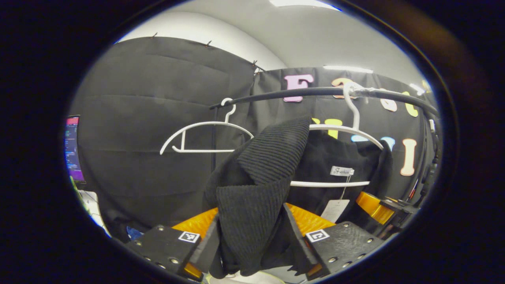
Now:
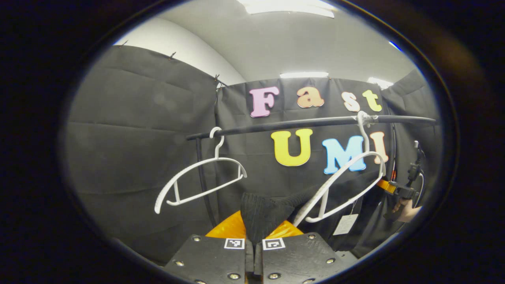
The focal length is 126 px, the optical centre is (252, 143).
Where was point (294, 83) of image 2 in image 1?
[330, 73]
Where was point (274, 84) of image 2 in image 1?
[308, 72]
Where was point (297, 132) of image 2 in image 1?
[327, 121]
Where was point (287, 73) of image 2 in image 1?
[330, 66]
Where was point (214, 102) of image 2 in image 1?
[250, 85]
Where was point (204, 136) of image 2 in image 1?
[220, 105]
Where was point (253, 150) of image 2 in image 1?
hidden
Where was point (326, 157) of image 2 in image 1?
hidden
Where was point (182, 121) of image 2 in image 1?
[216, 99]
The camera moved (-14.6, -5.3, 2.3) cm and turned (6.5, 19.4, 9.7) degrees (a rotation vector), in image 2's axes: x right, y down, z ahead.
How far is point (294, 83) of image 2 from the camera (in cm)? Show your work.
Same point in image 1: (330, 73)
Lens distortion: too large to triangulate
Estimated depth ≈ 105.5 cm
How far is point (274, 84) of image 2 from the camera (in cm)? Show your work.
Same point in image 1: (308, 72)
Lens distortion: too large to triangulate
Estimated depth ≈ 110.3 cm
